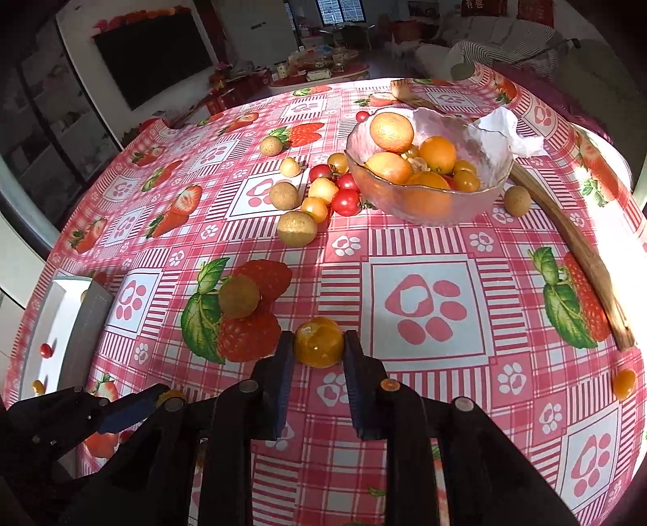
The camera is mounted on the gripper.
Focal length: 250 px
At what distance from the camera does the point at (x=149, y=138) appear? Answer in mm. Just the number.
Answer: 448
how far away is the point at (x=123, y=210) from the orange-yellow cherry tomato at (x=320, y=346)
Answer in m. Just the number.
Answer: 0.427
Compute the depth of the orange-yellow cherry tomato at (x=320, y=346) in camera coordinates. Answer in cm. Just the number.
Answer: 11.2
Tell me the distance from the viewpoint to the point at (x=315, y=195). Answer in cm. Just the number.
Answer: 18.1
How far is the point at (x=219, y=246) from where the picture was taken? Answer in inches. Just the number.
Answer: 7.8
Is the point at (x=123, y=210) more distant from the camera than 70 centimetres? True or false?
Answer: False.
